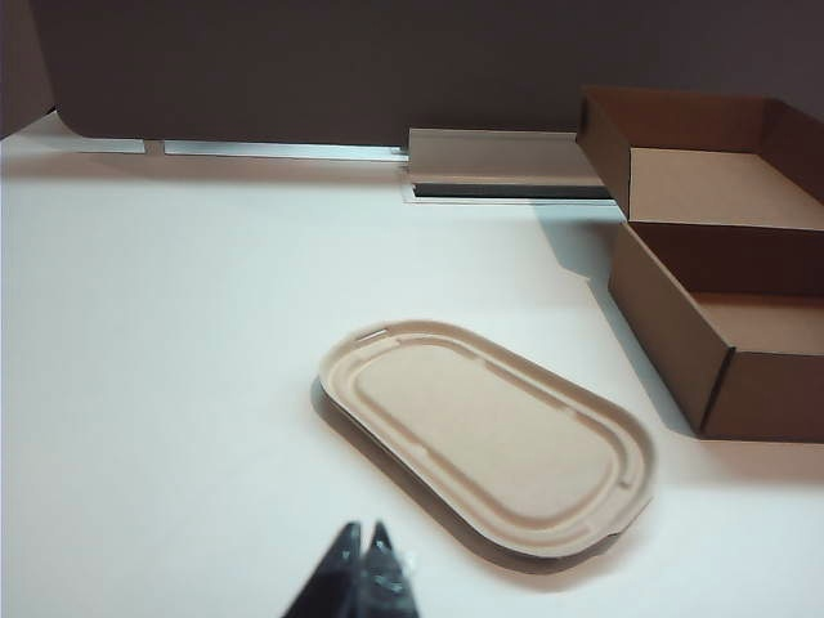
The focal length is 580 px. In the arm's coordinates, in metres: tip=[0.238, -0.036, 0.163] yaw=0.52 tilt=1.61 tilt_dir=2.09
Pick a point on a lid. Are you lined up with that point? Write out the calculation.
Lid: at (488, 437)
Where the gripper would land, going straight down: below the picture
Gap right in the picture ≈ 0.049 m
Gap up in the picture ≈ 0.190 m
Picture right, in the arm's axes = (cos(yaw), sin(yaw)) = (cos(0.52), sin(0.52)) = (0.868, 0.497)
Picture up, in the arm's axes = (-sin(yaw), cos(yaw)) = (-0.497, 0.868)
Move = gap right * picture right + gap up * picture up = 0.049 * (0.868, 0.497) + 0.190 * (-0.497, 0.868) = (-0.052, 0.189) m
New position = tip + move = (0.238, -0.036) + (-0.052, 0.189) = (0.186, 0.153) m
Length of the move = sqrt((-0.052)^2 + 0.189^2) = 0.196 m
Lined up (within 0.02 m)? 0.196 >= 0.02, so no
